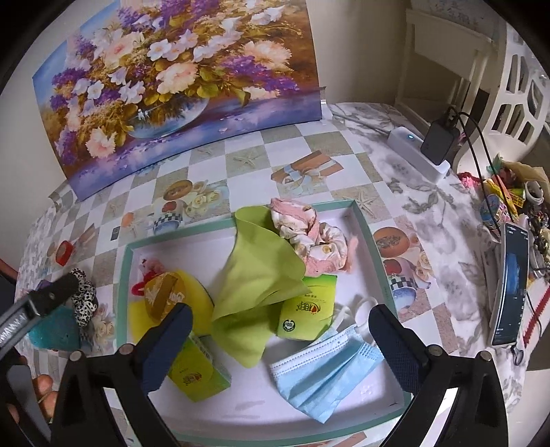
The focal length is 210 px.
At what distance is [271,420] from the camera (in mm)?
151

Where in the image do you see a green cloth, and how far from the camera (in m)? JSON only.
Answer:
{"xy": [261, 271], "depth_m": 0.212}

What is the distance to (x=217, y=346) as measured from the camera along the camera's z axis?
0.19 metres

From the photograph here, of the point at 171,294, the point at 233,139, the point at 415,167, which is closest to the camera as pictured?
the point at 171,294

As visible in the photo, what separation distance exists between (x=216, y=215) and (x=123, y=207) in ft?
0.66

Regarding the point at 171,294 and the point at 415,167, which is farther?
the point at 415,167

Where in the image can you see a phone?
(512, 285)

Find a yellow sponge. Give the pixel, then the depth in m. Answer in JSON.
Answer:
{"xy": [137, 315], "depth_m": 0.180}

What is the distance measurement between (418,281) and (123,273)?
0.35 m

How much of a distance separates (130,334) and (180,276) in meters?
0.12

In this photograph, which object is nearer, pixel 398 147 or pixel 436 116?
pixel 398 147

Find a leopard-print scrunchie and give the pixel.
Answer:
(82,303)

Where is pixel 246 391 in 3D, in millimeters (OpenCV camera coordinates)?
(-31, 145, 167)

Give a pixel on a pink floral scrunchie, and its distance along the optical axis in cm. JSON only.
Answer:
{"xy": [309, 237], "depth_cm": 20.1}

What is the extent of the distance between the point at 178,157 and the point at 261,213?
24.6cm

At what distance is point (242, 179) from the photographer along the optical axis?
291 mm

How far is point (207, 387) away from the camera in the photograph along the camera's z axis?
149 millimetres

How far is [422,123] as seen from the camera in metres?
0.34

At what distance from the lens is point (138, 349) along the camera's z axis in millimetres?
63

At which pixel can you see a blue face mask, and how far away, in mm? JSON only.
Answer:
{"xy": [327, 371], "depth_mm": 154}

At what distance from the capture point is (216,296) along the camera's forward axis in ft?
0.71

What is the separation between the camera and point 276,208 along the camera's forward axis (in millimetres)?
207

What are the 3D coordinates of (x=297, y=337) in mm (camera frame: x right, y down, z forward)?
(16, 81, 167)
